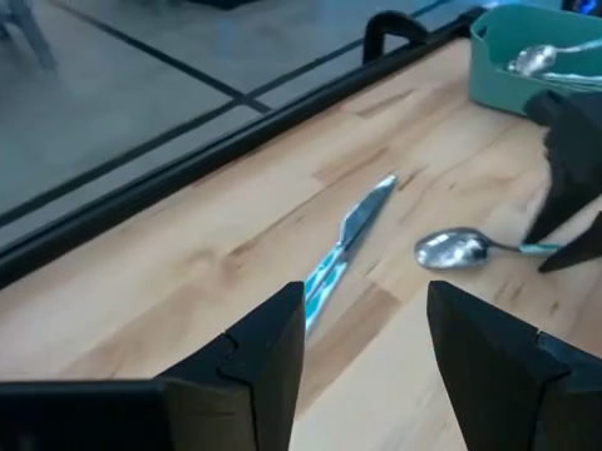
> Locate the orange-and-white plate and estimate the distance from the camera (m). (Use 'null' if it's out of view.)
null
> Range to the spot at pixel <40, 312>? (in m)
The spot at pixel <40, 312> sits about 0.300 m away.
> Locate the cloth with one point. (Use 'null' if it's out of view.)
null
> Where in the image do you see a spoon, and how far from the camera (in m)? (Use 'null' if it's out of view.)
<458, 248>, 0.312 m
